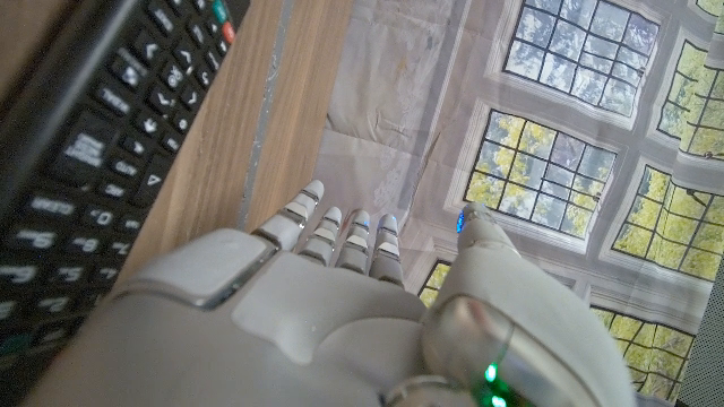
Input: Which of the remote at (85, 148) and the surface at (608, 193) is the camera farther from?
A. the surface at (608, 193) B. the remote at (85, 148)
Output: A
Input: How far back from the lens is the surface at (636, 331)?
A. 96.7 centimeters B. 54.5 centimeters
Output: B
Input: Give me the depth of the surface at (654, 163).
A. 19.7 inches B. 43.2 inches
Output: A
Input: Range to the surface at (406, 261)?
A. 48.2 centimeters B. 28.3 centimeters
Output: A
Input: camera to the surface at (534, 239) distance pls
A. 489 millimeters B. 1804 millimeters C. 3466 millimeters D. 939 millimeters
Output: A
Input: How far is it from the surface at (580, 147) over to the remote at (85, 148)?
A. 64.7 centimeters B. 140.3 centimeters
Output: A
